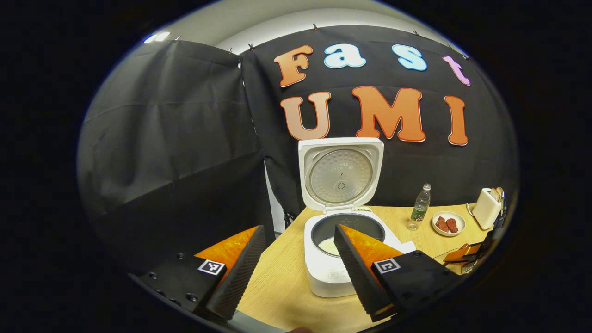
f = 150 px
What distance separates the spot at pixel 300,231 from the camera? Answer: 62.9 centimetres
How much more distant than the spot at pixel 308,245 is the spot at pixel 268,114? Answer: 67.5 centimetres
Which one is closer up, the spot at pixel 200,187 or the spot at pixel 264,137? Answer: the spot at pixel 200,187
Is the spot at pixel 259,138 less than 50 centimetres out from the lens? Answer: no
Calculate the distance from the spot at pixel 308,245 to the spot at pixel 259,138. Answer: 94.2 centimetres
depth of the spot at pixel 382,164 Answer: 67.4 centimetres
